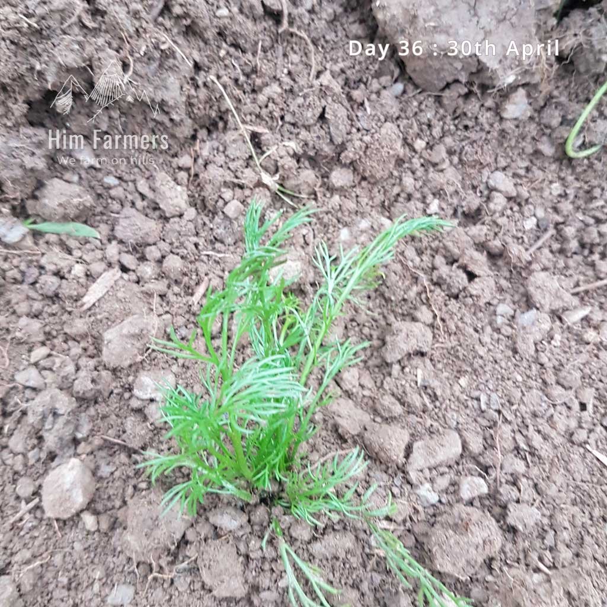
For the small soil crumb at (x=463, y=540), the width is 2.9 centimeters.
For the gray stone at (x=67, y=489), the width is 1.9 centimeters.
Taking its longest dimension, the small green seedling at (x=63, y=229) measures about 3.3 centimeters.
